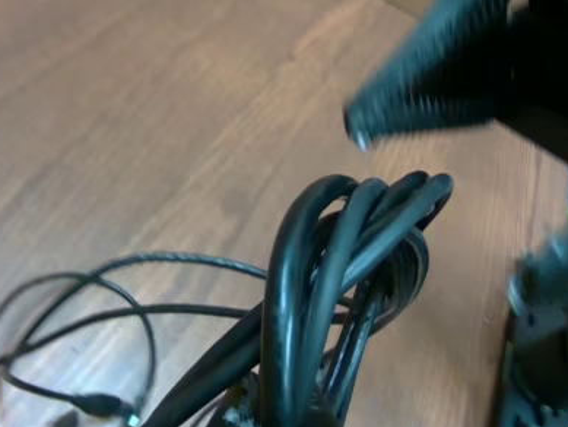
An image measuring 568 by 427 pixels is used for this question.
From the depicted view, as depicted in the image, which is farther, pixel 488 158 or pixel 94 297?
pixel 488 158

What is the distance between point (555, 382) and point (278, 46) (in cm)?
52.4

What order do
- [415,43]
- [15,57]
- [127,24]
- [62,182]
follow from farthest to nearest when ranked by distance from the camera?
[127,24] → [15,57] → [62,182] → [415,43]

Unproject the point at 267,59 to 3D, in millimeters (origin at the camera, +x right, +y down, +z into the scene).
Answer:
(-21, -207, 647)

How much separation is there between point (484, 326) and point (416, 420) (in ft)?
0.437

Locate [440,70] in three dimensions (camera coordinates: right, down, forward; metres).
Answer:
(0.058, -0.053, 0.179)

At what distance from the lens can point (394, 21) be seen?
0.788 m

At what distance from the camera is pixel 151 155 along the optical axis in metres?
0.505

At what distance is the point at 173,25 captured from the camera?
0.638 m

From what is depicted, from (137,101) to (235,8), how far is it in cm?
24.7

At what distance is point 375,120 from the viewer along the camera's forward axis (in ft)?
0.581

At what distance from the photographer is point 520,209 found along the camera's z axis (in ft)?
1.968

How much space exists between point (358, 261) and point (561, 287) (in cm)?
5.3

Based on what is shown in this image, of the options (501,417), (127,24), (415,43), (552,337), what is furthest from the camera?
(127,24)

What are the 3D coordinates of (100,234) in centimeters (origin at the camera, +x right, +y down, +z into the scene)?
(-17.0, 2.0, 43.8)

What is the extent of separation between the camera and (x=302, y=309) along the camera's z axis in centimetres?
8.3

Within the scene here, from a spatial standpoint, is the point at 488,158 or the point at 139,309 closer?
the point at 139,309

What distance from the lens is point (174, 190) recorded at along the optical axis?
19.16 inches

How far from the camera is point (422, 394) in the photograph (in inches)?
16.76

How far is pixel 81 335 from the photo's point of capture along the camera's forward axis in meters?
0.382

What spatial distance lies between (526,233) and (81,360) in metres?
0.511

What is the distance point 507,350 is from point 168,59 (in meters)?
0.508

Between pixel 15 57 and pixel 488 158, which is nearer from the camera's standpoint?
pixel 15 57
